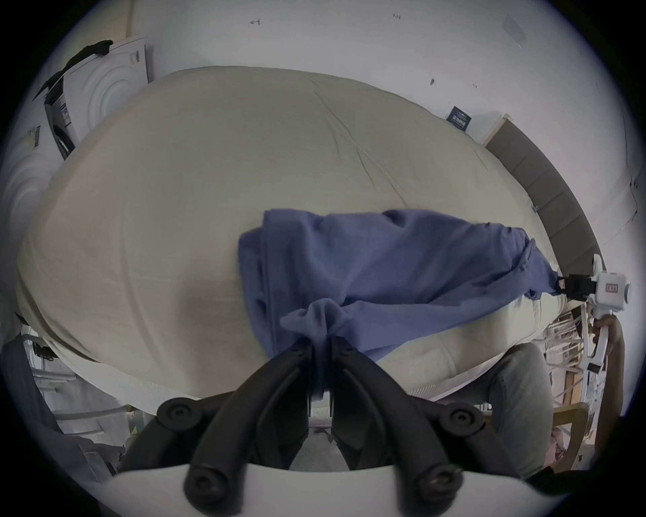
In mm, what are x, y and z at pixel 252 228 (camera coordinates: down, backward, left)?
(-31, -178, 69)

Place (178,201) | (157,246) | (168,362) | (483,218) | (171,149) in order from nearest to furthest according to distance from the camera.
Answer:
1. (168,362)
2. (157,246)
3. (178,201)
4. (171,149)
5. (483,218)

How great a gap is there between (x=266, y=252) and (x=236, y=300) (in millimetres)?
48

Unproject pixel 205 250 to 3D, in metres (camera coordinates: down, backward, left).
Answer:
(-0.008, -0.156, 0.109)

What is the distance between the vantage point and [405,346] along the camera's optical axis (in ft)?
0.573

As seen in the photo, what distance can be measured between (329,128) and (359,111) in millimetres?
178

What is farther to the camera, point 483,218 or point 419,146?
point 419,146

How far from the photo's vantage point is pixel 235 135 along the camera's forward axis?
0.238 metres

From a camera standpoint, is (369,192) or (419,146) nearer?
(369,192)

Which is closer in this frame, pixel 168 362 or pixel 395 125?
pixel 168 362

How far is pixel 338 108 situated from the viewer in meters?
0.364

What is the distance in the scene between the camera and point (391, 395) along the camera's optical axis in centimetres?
5.5

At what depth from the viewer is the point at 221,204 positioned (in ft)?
0.593

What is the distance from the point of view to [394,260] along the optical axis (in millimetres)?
191

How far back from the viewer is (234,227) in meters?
0.173

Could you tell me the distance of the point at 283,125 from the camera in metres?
0.274

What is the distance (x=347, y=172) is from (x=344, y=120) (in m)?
0.194

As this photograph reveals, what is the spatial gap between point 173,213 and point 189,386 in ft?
0.564

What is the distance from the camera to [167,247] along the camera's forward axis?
14.6 centimetres

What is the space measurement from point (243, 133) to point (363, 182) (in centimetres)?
20.7

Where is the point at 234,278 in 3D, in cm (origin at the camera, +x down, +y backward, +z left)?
(1.7, -15.4, 7.7)

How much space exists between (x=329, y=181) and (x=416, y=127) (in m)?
0.480

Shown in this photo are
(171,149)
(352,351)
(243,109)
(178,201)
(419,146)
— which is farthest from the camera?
(419,146)
